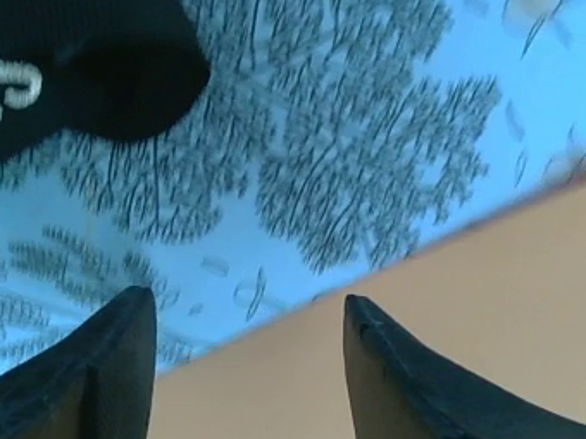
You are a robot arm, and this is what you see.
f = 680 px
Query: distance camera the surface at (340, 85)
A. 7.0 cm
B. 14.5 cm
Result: B
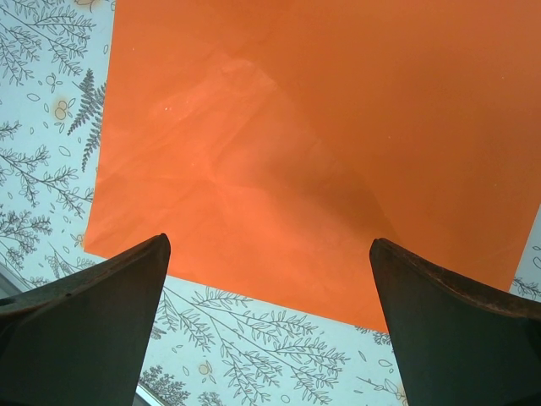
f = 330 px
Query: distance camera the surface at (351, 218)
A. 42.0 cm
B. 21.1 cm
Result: B
